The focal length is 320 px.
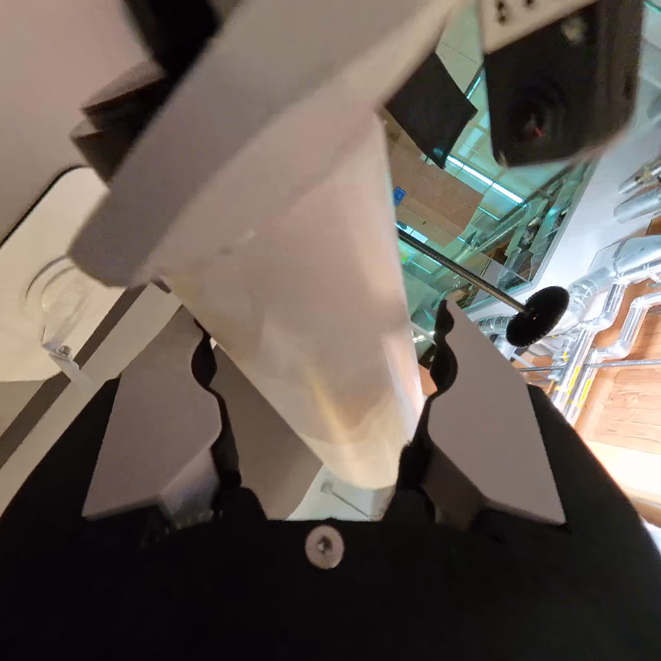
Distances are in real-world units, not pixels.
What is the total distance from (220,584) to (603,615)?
0.181ft

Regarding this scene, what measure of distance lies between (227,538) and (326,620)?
0.060 ft

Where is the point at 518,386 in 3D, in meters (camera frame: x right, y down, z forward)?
(0.050, 0.015, 0.087)

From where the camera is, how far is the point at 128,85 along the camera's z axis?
6.1cm

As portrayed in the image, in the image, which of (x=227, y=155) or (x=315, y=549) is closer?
(x=227, y=155)

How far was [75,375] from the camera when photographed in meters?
0.330

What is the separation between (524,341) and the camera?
1.799 metres

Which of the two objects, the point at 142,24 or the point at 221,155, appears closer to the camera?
the point at 221,155

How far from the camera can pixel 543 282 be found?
317.4 cm

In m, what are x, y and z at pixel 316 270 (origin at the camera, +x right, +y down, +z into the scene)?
(-0.003, -0.014, 0.073)

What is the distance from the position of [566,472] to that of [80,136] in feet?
0.375

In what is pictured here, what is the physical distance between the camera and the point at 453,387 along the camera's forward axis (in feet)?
0.280

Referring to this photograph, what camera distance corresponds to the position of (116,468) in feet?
0.209

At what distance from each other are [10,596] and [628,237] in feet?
15.165

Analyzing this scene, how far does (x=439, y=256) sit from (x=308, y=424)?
187.8cm

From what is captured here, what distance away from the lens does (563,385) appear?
8.913 ft

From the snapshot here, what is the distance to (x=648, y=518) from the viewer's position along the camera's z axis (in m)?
2.047

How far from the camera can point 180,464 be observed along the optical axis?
0.212ft

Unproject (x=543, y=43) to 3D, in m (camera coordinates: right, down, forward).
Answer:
(0.071, -0.096, 0.107)

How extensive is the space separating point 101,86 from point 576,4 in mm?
321
